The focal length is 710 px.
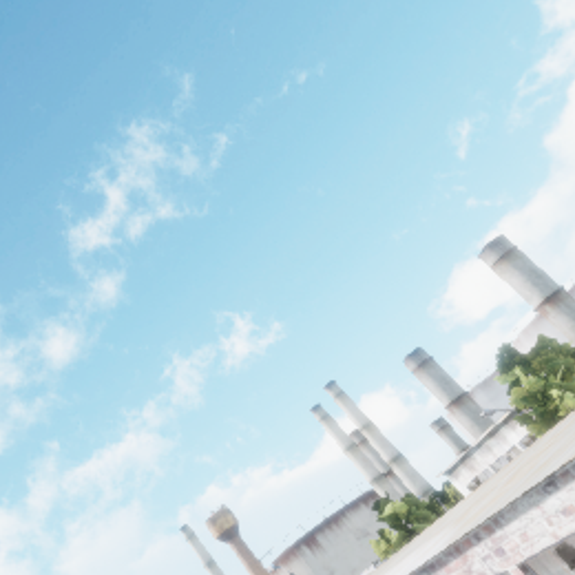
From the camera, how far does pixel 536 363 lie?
32.0 m

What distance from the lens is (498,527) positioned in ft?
35.9

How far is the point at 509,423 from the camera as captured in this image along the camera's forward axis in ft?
189

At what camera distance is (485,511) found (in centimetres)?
1183

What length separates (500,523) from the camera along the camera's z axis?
1087 cm

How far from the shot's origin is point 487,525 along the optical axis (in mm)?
11089

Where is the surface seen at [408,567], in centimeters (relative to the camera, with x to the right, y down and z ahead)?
(232, 566, 1417)

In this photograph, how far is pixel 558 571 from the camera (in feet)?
47.7

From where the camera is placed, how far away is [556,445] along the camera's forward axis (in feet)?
41.4

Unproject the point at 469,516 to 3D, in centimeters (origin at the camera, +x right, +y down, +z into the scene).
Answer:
(321, 431, 1345)

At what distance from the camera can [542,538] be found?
10.4 meters
